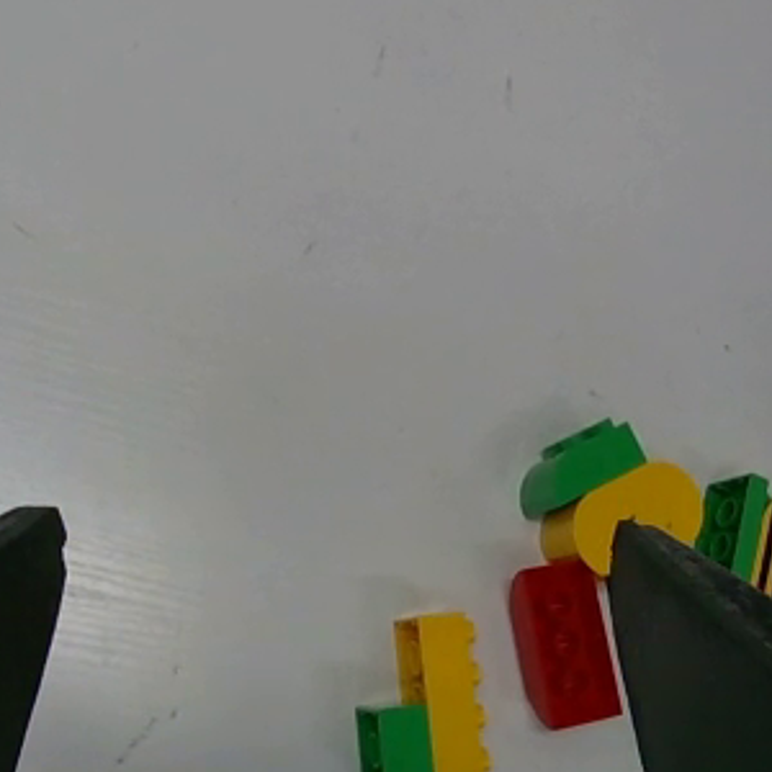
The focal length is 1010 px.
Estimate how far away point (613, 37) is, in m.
0.50
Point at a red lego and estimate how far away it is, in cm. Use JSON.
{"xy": [557, 616], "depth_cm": 40.1}
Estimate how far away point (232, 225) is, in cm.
42.3
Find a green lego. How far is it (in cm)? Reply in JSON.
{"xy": [595, 454], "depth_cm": 41.3}
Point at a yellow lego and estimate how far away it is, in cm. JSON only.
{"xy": [431, 642], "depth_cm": 37.6}
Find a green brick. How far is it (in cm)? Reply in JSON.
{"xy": [734, 505], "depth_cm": 44.2}
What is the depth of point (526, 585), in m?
0.40
